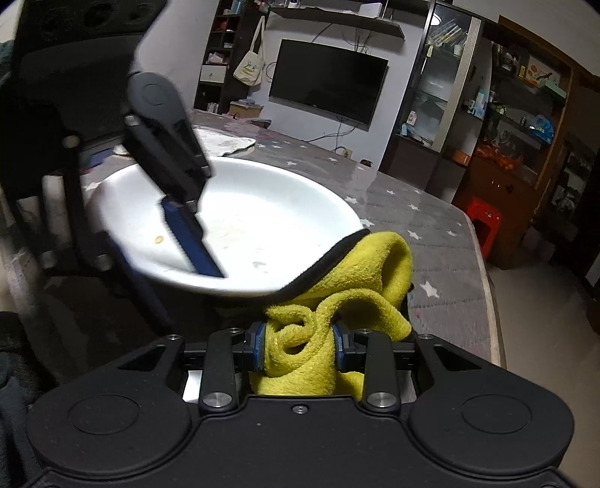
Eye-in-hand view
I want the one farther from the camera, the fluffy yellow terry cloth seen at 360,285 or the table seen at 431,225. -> the table
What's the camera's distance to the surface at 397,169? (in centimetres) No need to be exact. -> 210cm
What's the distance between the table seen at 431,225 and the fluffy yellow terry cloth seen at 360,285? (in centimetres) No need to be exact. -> 36cm
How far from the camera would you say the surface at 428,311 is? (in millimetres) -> 226mm
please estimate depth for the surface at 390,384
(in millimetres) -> 62mm
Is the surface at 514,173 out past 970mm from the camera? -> yes
